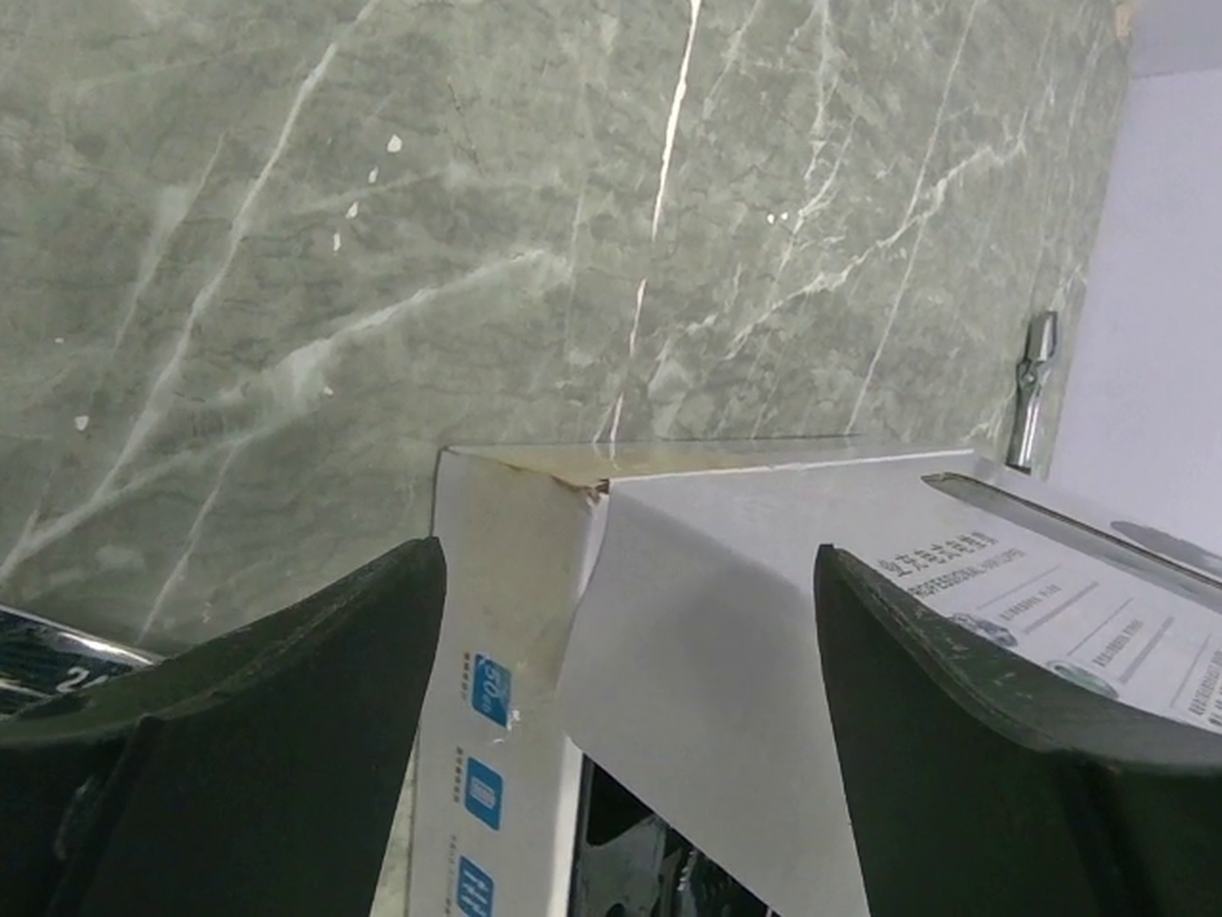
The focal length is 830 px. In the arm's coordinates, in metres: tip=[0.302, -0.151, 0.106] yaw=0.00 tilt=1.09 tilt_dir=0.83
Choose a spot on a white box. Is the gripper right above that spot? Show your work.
White box: at (653, 535)
Going straight down, the gripper lands at: (339, 490)
Offset right in the image ≈ 0.024 m
Offset up in the image ≈ -0.002 m
Image right, in the arm's axes = (cos(yaw), sin(yaw)) = (cos(0.00), sin(0.00)) = (1.000, 0.000)
Image up, in the arm's axes = (-sin(yaw), cos(yaw)) = (0.000, 1.000)
Move = offset right * image right + offset up * image up = 0.024 * (1.000, 0.000) + (-0.002) * (0.000, 1.000) = (0.024, -0.002) m
Goal = tip + move = (0.302, -0.151) + (0.024, -0.002) = (0.326, -0.153) m
Length of the move = sqrt(0.024^2 + (-0.002)^2) = 0.024 m
Lined up (within 0.02 m)? 0.024 >= 0.02, so no
